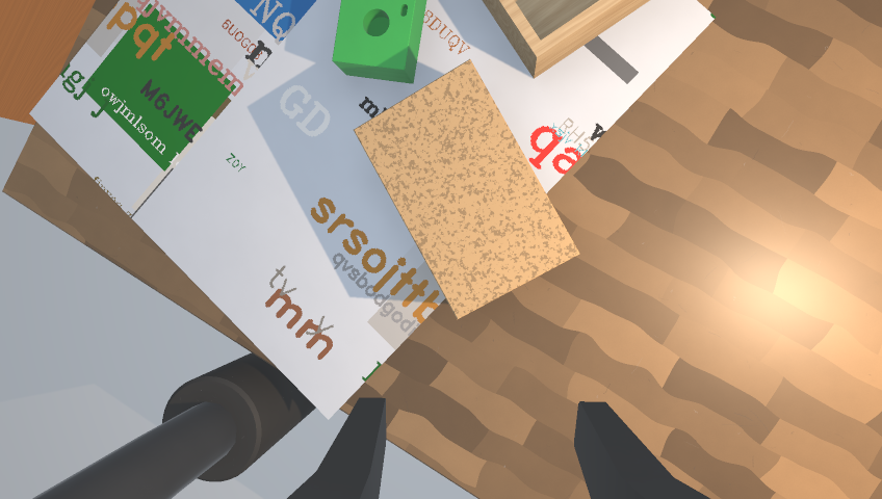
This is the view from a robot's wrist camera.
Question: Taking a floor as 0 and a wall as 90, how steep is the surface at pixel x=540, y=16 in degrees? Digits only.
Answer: 0

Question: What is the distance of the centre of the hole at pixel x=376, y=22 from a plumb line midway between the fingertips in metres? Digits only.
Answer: 0.220

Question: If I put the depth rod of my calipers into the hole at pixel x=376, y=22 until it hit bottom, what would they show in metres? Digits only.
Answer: 0.014

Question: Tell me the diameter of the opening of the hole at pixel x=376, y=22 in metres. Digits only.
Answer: 0.021

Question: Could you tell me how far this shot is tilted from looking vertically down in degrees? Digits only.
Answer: 8

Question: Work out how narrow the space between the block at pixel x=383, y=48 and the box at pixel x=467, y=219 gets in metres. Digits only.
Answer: 0.031

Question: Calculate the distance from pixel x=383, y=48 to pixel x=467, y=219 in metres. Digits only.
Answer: 0.151

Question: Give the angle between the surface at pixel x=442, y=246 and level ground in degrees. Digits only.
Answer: 0

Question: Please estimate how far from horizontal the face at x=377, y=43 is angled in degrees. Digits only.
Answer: 0

